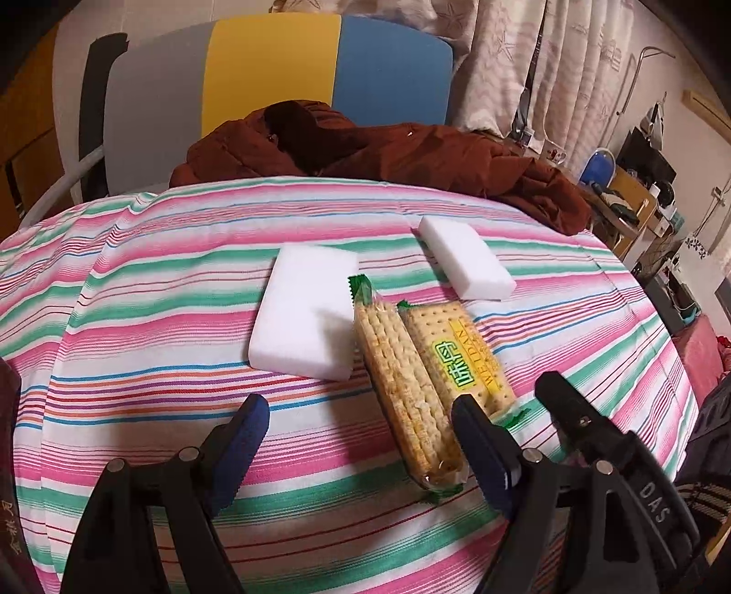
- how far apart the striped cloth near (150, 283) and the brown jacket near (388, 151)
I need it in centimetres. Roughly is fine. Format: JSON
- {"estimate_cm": 40}
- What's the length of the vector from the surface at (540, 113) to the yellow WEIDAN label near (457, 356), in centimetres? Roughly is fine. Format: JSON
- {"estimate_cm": 137}
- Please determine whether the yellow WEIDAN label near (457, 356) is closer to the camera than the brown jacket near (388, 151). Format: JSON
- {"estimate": true}
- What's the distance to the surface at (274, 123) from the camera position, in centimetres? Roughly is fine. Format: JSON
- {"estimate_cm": 43}
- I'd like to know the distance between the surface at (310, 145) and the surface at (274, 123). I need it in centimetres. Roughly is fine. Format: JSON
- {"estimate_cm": 10}
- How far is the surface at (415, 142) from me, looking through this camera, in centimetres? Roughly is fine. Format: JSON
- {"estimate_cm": 40}
